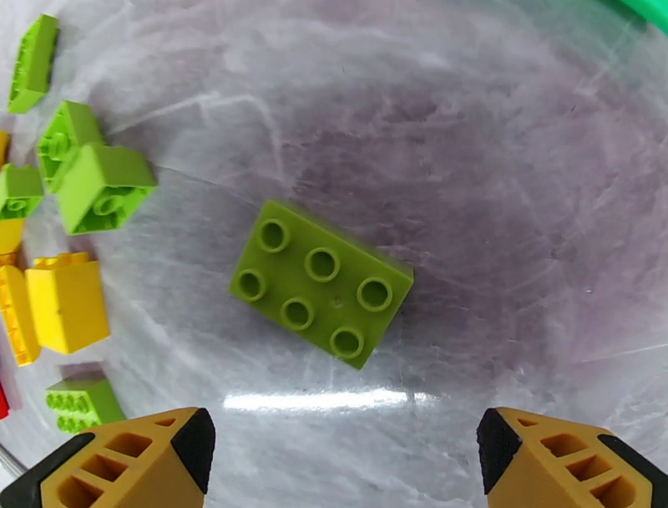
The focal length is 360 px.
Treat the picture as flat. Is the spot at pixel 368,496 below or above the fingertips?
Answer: below
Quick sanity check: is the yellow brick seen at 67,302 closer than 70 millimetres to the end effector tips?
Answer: no
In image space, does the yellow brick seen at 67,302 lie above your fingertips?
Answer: yes
